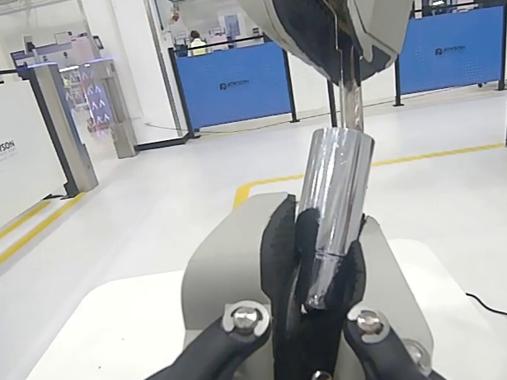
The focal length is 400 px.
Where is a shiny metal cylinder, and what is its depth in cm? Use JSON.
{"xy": [342, 153], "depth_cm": 11.4}
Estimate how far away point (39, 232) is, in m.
2.95
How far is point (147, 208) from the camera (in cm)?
306.2
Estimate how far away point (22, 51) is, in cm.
471.0
